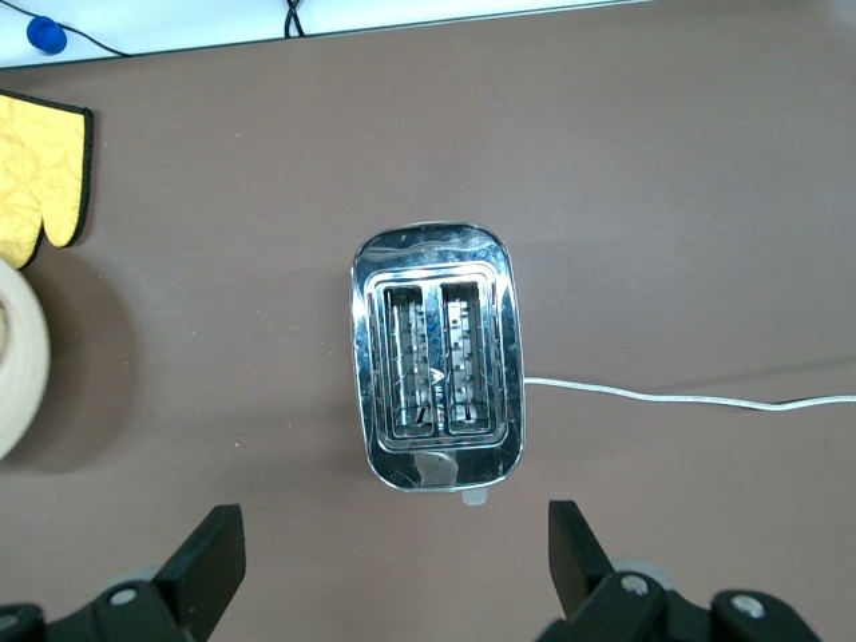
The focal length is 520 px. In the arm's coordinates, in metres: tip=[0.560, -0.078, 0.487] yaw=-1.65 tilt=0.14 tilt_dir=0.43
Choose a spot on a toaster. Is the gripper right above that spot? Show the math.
Toaster: pixel (439, 359)
Spot straight below the gripper: (439, 389)
Offset right in the picture ≈ 0.000 m
Offset up in the picture ≈ 0.028 m
Picture right, in the arm's axes = (cos(yaw), sin(yaw)) = (cos(-1.65), sin(-1.65)) = (-0.079, -0.997)
Picture up, in the arm's axes = (-sin(yaw), cos(yaw)) = (0.997, -0.079)
Move = offset right * picture right + offset up * picture up = 0.000 * (-0.079, -0.997) + 0.028 * (0.997, -0.079) = (0.028, -0.002) m
Target = tip + move = (0.560, -0.078) + (0.028, -0.002) = (0.588, -0.080) m
Distance to move = sqrt(0.028^2 + (-0.002)^2) = 0.028 m
Lined up (within 0.02 m)? 0.028 >= 0.02, so no
